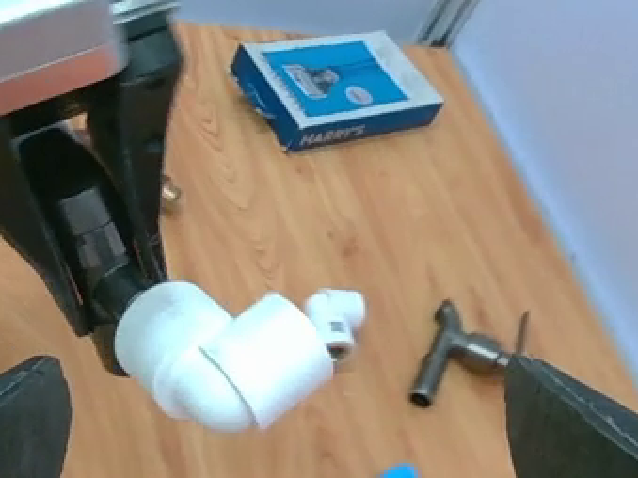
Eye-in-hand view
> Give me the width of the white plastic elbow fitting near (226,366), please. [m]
0.036 m
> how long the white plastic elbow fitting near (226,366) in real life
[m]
0.069 m
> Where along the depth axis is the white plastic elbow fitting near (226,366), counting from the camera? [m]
0.230 m
